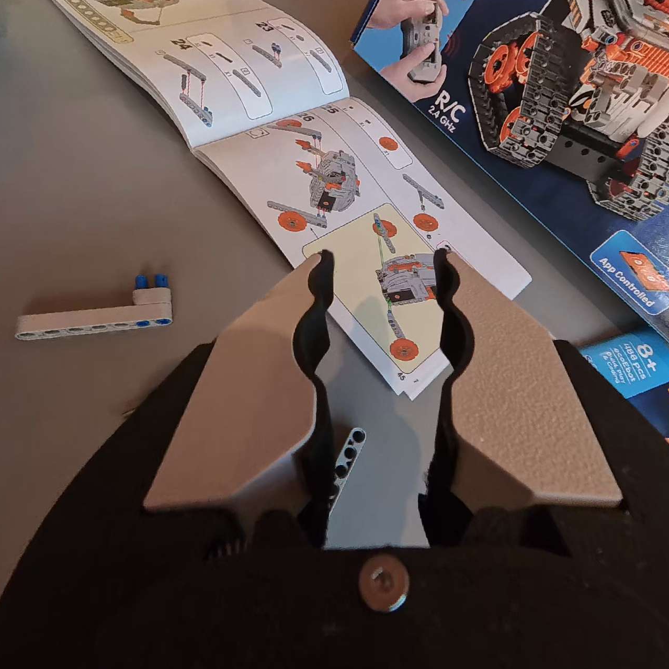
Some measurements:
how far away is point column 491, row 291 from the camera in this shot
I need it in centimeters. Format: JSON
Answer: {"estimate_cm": 10.6}
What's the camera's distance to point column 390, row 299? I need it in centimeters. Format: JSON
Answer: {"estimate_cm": 23.1}
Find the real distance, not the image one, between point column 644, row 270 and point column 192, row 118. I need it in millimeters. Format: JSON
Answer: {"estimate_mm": 276}
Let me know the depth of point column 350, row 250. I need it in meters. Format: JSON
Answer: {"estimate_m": 0.238}
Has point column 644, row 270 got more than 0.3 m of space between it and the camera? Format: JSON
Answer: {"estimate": false}
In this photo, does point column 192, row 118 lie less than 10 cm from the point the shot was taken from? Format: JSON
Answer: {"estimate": false}
